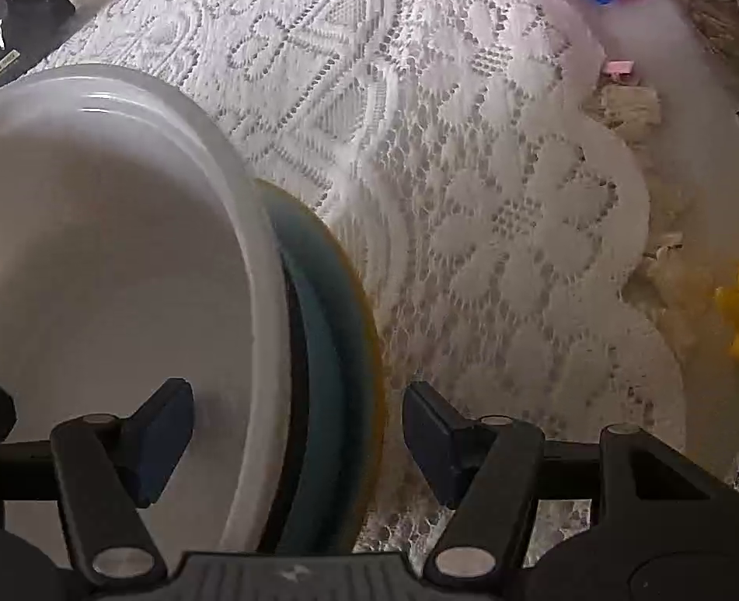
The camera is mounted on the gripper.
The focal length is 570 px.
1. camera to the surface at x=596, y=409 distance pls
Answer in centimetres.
It's 15.5 centimetres away.
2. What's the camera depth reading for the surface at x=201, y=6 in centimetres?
Its depth is about 33.5 centimetres.
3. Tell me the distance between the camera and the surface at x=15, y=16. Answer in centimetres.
It's roughly 38.1 centimetres from the lens.
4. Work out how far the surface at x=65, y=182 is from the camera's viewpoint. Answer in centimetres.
That's 13.3 centimetres.
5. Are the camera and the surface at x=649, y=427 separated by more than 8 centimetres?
Yes
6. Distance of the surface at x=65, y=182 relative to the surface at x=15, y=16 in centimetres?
About 39.0 centimetres apart.
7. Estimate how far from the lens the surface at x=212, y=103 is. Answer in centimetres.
Looks like 28.5 centimetres.
